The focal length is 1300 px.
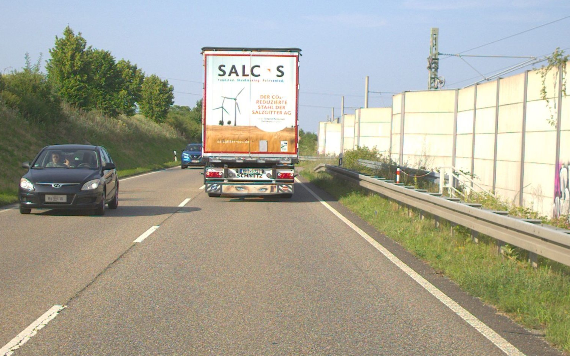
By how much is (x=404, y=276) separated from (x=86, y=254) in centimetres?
447

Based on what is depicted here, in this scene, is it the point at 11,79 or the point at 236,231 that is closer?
the point at 236,231

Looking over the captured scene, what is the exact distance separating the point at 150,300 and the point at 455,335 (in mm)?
3371

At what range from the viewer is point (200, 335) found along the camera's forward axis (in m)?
10.3

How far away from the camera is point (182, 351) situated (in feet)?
31.0

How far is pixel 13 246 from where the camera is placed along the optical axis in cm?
1799

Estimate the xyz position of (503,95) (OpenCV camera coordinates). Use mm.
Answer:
(8357, -3161, 49751)

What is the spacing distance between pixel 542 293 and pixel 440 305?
113 cm

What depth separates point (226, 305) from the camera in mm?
12144

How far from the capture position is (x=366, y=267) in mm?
16174

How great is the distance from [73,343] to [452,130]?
5116 cm

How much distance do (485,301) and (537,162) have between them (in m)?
31.0

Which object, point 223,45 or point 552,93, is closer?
point 223,45

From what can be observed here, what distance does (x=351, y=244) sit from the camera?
774 inches

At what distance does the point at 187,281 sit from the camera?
14157mm

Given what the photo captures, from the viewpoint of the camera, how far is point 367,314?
11.7 m

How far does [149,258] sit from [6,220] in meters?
7.74

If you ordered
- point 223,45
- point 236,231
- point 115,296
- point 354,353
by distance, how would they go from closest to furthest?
point 354,353, point 115,296, point 236,231, point 223,45

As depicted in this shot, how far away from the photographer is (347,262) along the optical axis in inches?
662

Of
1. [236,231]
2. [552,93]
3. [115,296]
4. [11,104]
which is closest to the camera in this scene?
[115,296]

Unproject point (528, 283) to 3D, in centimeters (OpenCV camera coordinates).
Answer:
(245, 105, 1309)

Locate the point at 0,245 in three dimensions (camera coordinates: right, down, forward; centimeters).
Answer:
(-402, 94, 1830)
